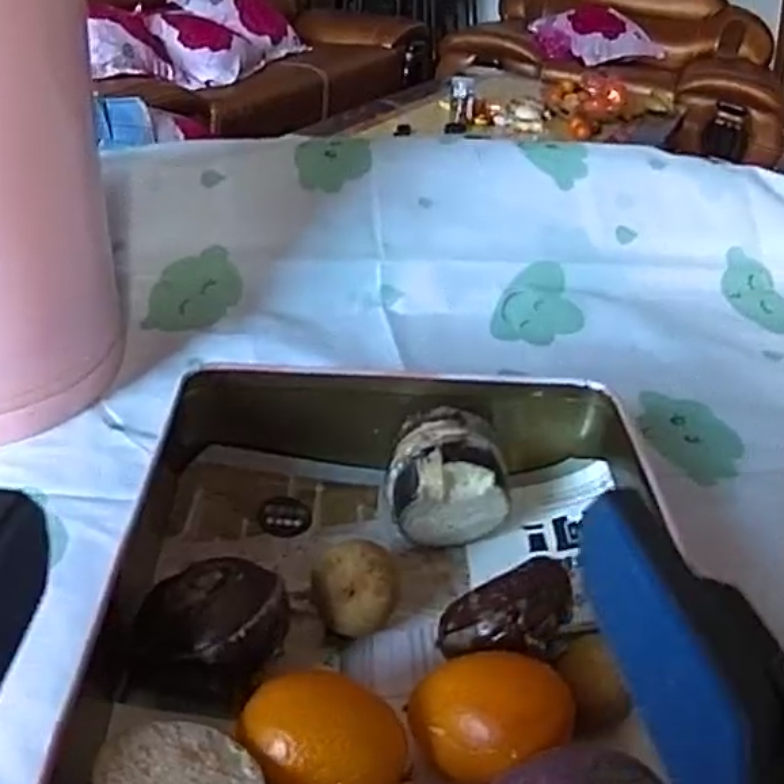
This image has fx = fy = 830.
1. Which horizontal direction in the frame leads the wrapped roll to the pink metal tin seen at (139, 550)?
left
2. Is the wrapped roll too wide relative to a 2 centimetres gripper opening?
yes
